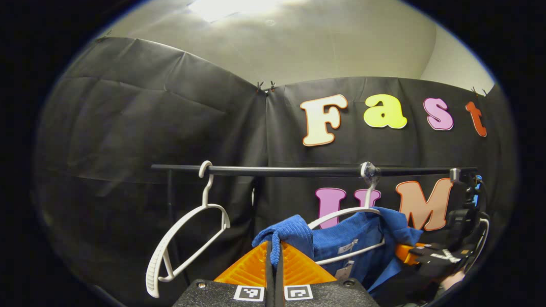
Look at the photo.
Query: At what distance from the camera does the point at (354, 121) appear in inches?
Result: 29.0 inches
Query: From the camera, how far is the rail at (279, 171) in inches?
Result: 10.0 inches
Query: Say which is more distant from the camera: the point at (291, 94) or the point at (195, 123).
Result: The point at (291, 94)
